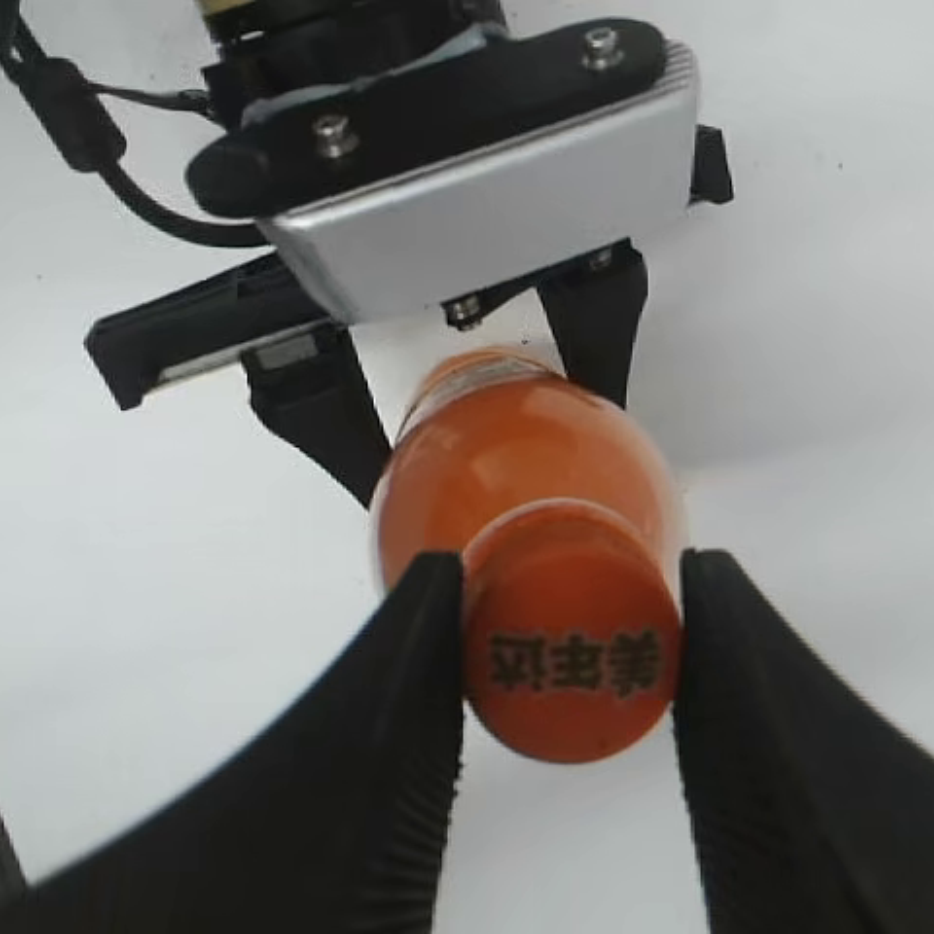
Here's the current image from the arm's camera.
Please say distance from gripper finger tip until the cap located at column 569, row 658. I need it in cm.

0.4 cm

